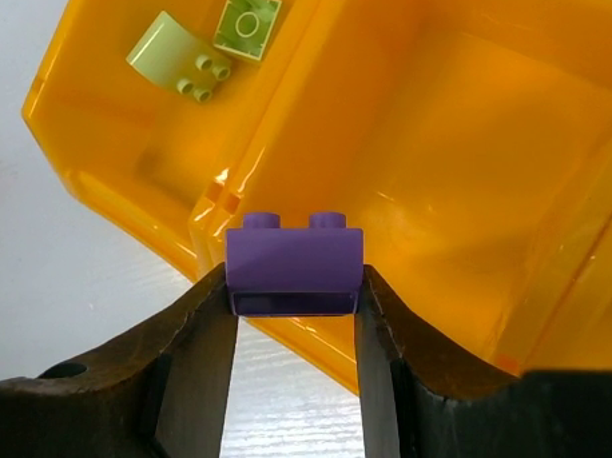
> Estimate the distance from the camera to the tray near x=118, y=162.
30.0 centimetres or so.
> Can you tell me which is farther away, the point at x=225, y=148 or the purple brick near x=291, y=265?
Farther: the point at x=225, y=148
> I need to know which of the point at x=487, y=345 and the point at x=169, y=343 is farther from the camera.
The point at x=487, y=345 is further away.
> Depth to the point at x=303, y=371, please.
The point at x=303, y=371 sits about 27.0 centimetres away.
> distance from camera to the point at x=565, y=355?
I'd say 15.1 centimetres.
